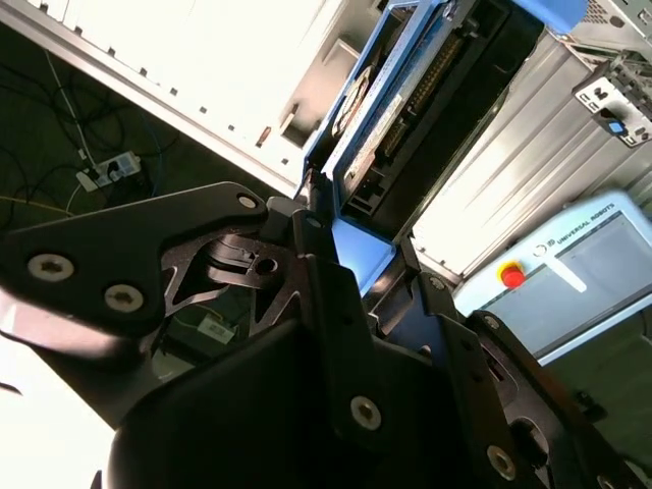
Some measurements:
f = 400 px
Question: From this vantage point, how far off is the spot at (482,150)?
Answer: 51.8 cm.

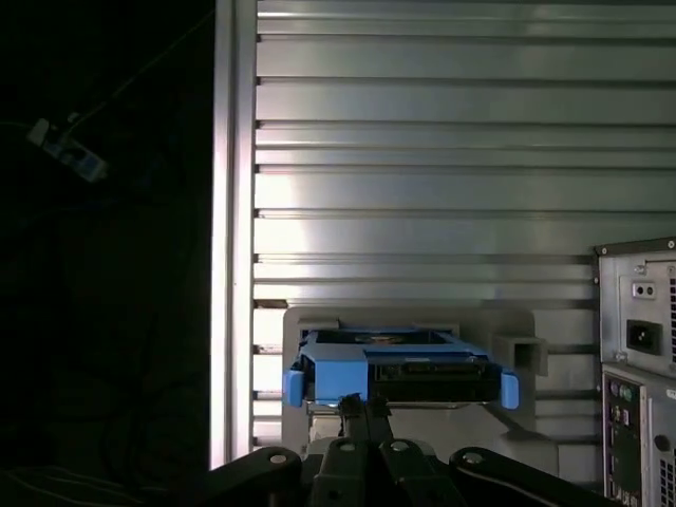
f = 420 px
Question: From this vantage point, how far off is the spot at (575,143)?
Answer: 37.3 cm.

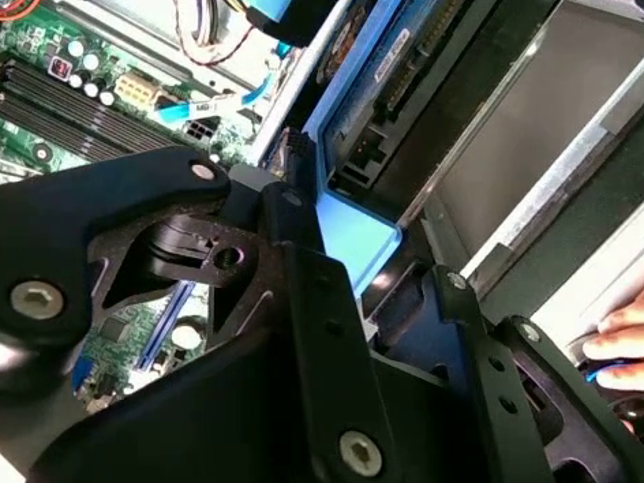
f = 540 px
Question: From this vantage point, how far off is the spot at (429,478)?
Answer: 7.5 cm.

